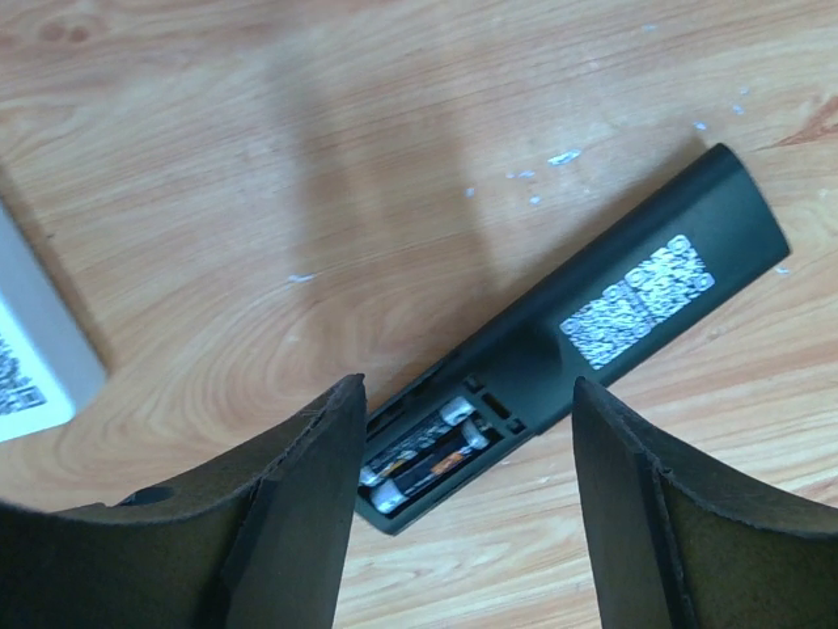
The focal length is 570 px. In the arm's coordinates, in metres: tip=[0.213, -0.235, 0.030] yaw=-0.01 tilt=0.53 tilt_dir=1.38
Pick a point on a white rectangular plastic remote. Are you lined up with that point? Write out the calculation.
White rectangular plastic remote: at (7, 374)
Going straight down, the gripper lands at: (463, 364)
Gap right in the picture ≈ -0.114 m
Gap up in the picture ≈ 0.006 m
Picture right, in the arm's axes = (cos(yaw), sin(yaw)) = (cos(-0.01), sin(-0.01)) = (1.000, -0.010)
Picture up, in the arm's axes = (-sin(yaw), cos(yaw)) = (0.010, 1.000)
Move = gap right × picture right + gap up × picture up = -0.114 × (1.000, -0.010) + 0.006 × (0.010, 1.000) = (-0.114, 0.007) m
Goal = tip + move = (0.213, -0.235) + (-0.114, 0.007) = (0.099, -0.228) m
Distance to move = √((-0.114)² + 0.007²) = 0.114 m
Lined up (within 0.02 m)? 0.114 ≥ 0.02, so no
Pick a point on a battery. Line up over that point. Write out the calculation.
Battery: at (469, 442)
Going straight down, the gripper lands at: (463, 364)
Gap right in the picture ≈ 0.002 m
Gap up in the picture ≈ -0.026 m
Picture right, in the arm's axes = (cos(yaw), sin(yaw)) = (cos(-0.01), sin(-0.01)) = (1.000, -0.010)
Picture up, in the arm's axes = (-sin(yaw), cos(yaw)) = (0.010, 1.000)
Move = gap right × picture right + gap up × picture up = 0.002 × (1.000, -0.010) + (-0.026) × (0.010, 1.000) = (0.002, -0.026) m
Goal = tip + move = (0.213, -0.235) + (0.002, -0.026) = (0.215, -0.261) m
Distance to move = √(0.002² + (-0.026)²) = 0.026 m
Lined up before the move (within 0.02 m)? 0.026 ≥ 0.02, so no
